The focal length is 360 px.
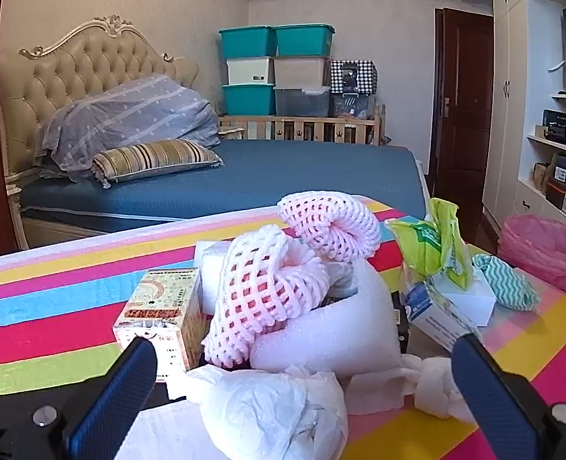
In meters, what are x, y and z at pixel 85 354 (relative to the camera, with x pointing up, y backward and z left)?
(-0.106, -0.263, 0.174)

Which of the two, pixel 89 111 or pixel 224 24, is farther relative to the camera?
pixel 224 24

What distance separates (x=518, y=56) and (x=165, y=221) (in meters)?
2.39

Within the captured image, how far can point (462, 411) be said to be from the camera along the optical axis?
0.19 m

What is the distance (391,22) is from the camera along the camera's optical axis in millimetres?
3567

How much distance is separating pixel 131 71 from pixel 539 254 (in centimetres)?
269.7

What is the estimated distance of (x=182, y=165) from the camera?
1508mm

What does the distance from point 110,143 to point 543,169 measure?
2344 mm

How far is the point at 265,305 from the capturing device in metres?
0.21

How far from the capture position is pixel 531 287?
30.7 cm

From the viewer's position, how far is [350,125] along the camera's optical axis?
3.32 metres

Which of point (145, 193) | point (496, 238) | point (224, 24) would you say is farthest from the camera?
point (224, 24)

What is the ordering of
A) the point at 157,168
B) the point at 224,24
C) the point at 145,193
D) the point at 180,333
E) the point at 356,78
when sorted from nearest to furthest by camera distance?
1. the point at 180,333
2. the point at 145,193
3. the point at 157,168
4. the point at 356,78
5. the point at 224,24

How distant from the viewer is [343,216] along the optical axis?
0.31 metres

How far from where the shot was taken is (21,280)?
1.226 ft

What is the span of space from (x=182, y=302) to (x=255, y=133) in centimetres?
358.4

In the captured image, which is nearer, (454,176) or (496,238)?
(496,238)

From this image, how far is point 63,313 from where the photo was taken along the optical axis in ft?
1.04

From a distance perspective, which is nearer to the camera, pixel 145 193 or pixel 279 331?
pixel 279 331

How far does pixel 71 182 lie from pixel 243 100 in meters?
2.49

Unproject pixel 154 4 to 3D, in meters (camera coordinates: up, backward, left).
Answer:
(1.910, -2.447, 1.121)

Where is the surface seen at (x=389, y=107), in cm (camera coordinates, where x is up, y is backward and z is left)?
(147.5, -393.6, -124.6)

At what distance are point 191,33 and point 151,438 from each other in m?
3.60
